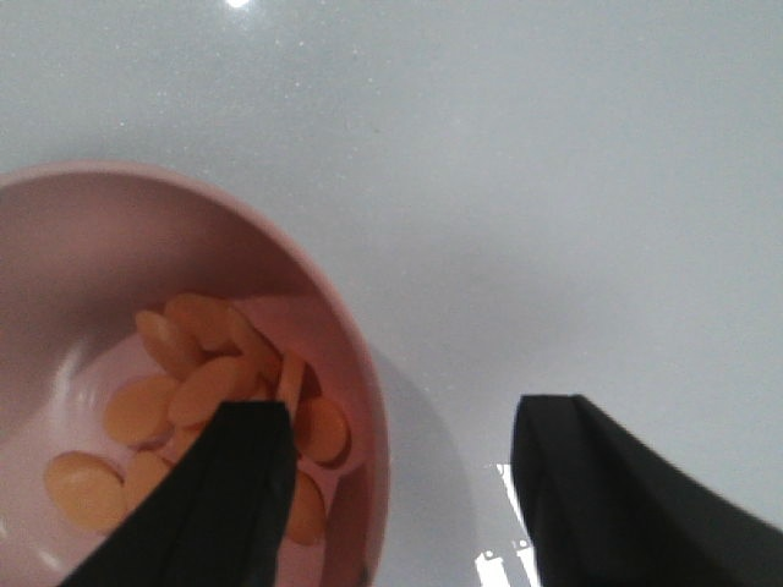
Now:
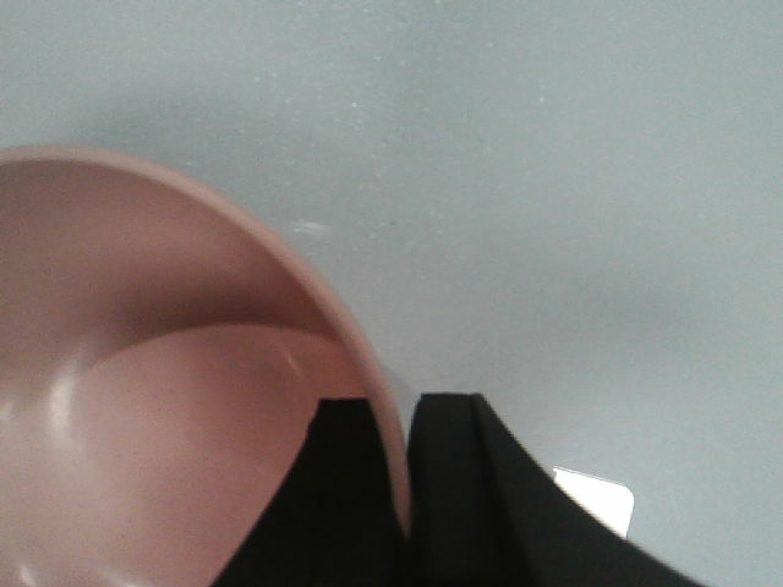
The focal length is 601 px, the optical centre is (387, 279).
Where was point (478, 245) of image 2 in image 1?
[455, 135]
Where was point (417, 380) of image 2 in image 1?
[423, 268]
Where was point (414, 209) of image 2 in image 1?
[390, 114]
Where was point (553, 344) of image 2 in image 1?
[537, 210]
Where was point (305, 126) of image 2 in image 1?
[276, 57]
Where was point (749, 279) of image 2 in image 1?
[691, 121]
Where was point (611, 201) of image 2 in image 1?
[562, 76]
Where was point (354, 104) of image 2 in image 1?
[317, 29]
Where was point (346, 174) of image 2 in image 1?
[323, 93]
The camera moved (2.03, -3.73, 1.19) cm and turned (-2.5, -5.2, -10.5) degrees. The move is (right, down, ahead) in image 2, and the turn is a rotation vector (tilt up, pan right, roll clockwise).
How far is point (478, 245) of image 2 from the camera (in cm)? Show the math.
Same point in image 1: (455, 135)
Lens distortion: small
Without the rotation = (455, 135) rotated by (2.5, 5.2, 10.5) degrees = (540, 125)
Shift in y = 125 − 245 = -120 px
Pixels from centre = 125 − 279 = -154 px
Depth = (focal length × move down − pixels from centre × move ahead) / shift = (601 × (-3.73) − (-154) × 1.19) / (-120) = (-2241.73 − (-183.26)) / (-120) = -2058.47 / (-120) = 17.2 cm
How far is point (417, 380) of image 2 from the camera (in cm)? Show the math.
Same point in image 1: (423, 268)
Lens distortion: small
Without the rotation = (423, 268) rotated by (2.5, 5.2, 10.5) degrees = (482, 253)
Shift in y = 253 − 380 = -127 px
Pixels from centre = 253 − 279 = -26 px
Depth = (focal length × move down − pixels from centre × move ahead) / shift = (601 × (-3.73) − (-26) × 1.19) / (-127) = (-2241.73 − (-30.94)) / (-127) = -2210.79 / (-127) = 17.4 cm
